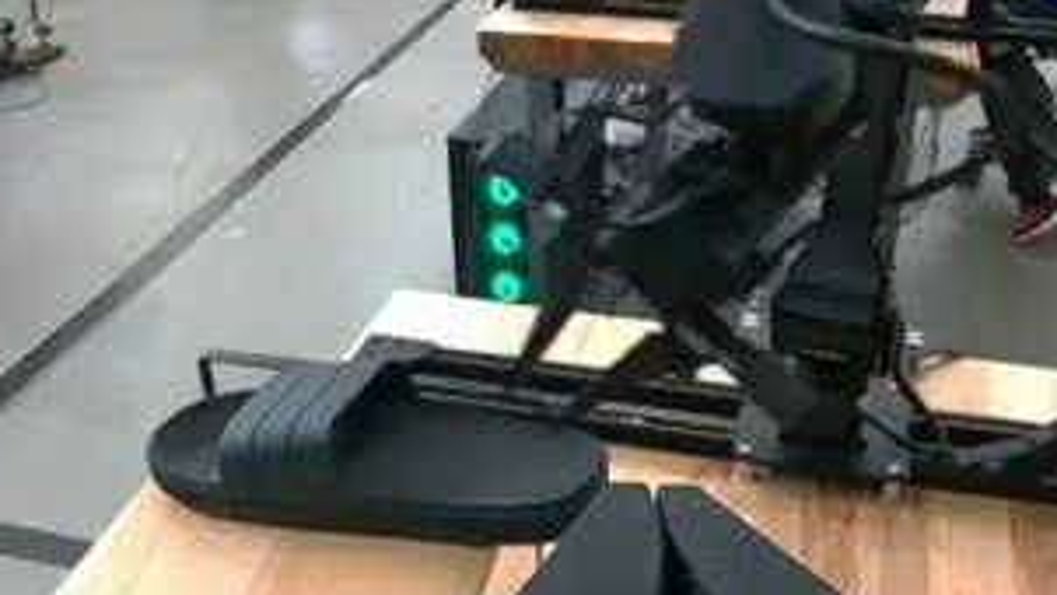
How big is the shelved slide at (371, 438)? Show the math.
True size ≈ 24.2 cm
Edge pixels: (168, 419), (607, 460)
Apparent size = √((607 - 168)² + (460 - 419)²) = 441 px
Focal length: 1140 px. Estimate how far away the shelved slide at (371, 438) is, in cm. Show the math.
Distance = focal length × true size / apparent size = 1140 × 24.2 / 441 = 62.6 cm
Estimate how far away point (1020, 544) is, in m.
0.801
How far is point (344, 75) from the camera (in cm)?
420.6
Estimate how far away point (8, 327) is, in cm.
272.0
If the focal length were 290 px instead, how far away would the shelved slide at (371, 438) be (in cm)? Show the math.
Distance = focal length × true size / apparent size = 290 × 24.2 / 441 = 15.9 cm
